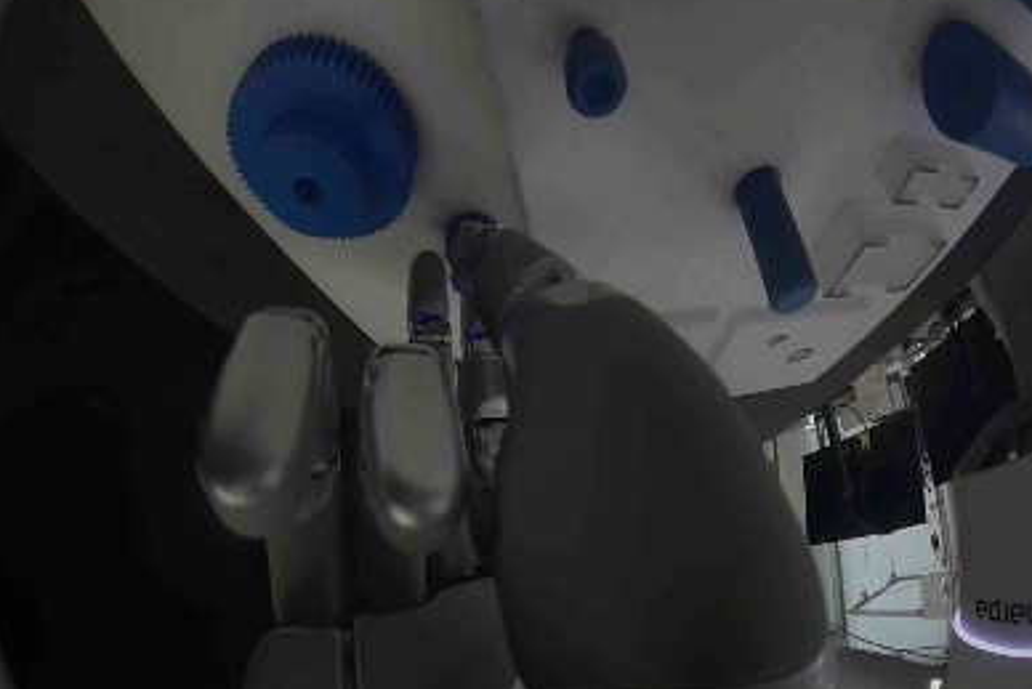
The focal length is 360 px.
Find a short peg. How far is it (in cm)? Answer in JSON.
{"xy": [594, 70], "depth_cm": 6.2}
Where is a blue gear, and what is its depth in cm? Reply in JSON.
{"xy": [320, 126], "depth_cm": 7.6}
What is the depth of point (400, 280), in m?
0.162
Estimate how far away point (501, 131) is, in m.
0.103
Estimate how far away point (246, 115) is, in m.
0.071
